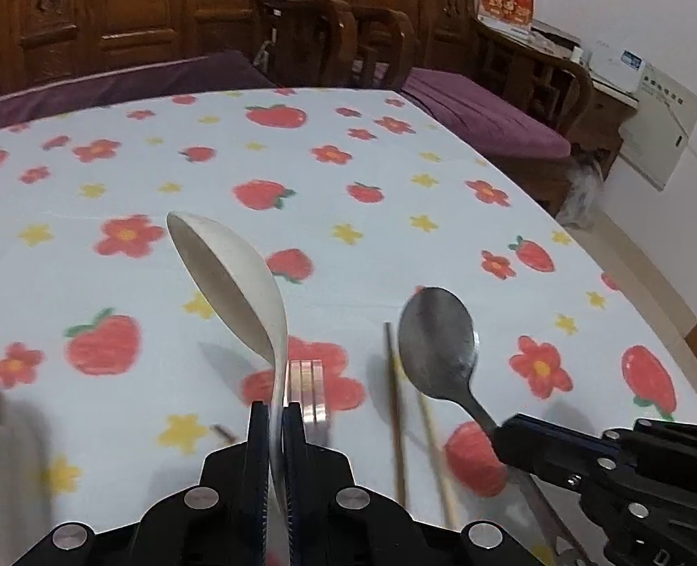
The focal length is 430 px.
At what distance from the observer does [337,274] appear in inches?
12.42

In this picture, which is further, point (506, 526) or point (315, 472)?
point (506, 526)

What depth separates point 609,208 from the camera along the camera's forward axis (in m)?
1.564

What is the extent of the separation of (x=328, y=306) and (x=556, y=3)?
1932 millimetres

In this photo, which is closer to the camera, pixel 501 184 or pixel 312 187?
pixel 312 187

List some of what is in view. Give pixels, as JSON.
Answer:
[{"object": "white plastic spoon", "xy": [228, 282]}, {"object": "metal fork", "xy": [312, 392]}]

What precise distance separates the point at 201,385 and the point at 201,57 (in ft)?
3.524

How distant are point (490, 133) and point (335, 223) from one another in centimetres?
72.1

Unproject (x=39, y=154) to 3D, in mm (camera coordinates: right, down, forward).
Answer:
(-336, -153, 367)

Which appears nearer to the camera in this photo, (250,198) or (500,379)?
(500,379)

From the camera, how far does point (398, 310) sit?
0.992 feet

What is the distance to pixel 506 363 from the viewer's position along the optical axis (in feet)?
0.947

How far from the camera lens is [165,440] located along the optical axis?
0.642 ft

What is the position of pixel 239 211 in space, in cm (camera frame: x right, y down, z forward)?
(-9.1, -6.2, 34.8)

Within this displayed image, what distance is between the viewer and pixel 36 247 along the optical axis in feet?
0.885

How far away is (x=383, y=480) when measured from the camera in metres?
0.209

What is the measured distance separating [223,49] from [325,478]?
1223mm

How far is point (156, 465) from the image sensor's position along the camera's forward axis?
18.5cm
